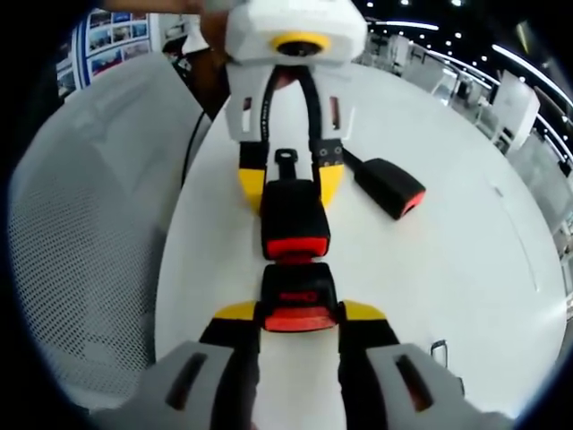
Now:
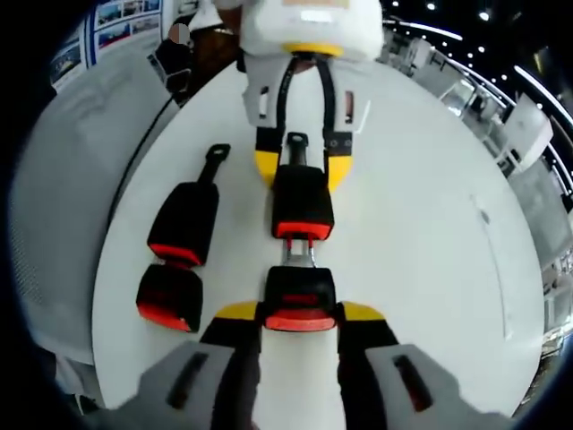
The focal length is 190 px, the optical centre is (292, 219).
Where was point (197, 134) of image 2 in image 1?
hidden
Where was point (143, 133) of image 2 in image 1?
[183, 141]
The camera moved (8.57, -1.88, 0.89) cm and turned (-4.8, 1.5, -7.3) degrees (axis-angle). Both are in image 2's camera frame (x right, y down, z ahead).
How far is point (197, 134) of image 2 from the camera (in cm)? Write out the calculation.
Same point in image 1: hidden, so can't triangulate
Depth ≈ 23.5 cm
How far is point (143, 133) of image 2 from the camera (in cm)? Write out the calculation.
Same point in image 1: (183, 141)
Lens distortion: too large to triangulate
Depth ≈ 21.0 cm
